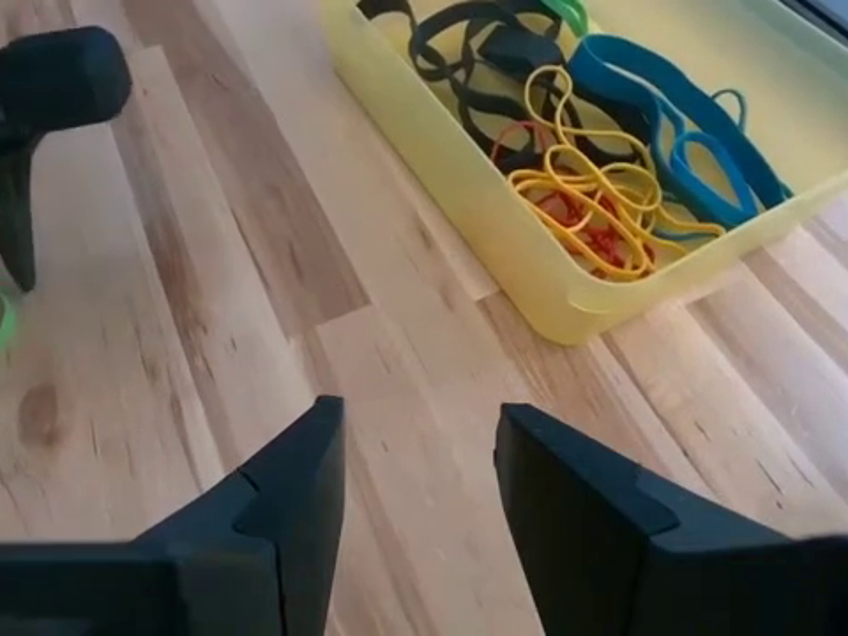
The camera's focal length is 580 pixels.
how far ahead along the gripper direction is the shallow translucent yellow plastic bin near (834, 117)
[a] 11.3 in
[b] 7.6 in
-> b
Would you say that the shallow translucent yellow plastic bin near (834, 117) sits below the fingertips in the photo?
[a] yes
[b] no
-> b
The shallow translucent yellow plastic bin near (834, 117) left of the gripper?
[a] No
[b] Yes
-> a
